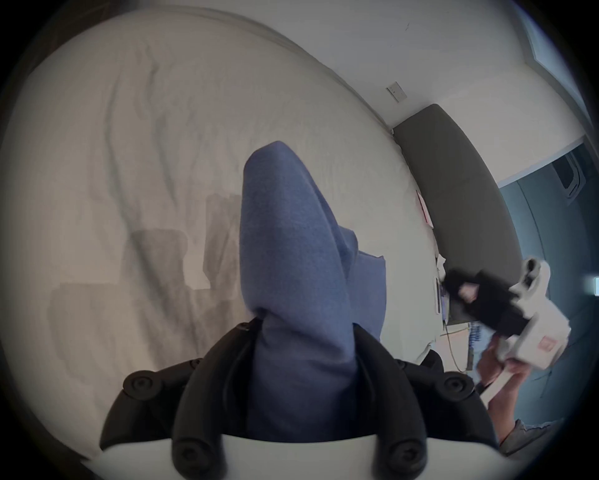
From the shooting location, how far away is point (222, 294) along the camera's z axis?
130 mm

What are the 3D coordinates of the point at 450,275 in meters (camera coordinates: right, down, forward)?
(0.813, 0.186, 0.722)

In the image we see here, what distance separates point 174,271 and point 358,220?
273 millimetres

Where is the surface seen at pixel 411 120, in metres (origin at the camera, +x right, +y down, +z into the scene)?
(0.890, -0.956, 1.009)

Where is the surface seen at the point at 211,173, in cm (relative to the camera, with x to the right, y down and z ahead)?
(-8.6, -6.6, 15.2)

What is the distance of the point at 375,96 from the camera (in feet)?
3.076

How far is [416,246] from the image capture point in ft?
1.631

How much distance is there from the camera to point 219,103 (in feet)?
0.587

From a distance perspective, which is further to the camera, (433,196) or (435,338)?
(433,196)

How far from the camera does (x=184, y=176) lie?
0.133m

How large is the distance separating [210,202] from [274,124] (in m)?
0.175

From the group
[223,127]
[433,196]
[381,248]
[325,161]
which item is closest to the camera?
[223,127]

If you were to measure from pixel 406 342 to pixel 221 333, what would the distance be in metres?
0.378

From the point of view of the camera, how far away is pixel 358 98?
83.3cm

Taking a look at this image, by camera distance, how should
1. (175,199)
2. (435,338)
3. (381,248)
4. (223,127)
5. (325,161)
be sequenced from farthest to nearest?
(435,338) > (381,248) > (325,161) > (223,127) > (175,199)

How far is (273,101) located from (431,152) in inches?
46.86

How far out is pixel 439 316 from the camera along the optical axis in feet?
1.748

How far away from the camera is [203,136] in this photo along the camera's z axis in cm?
15.4

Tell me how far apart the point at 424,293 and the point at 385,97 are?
4.422 feet

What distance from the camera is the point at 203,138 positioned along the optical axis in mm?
154

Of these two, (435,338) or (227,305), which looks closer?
(227,305)

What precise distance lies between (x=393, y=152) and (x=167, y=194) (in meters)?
1.021
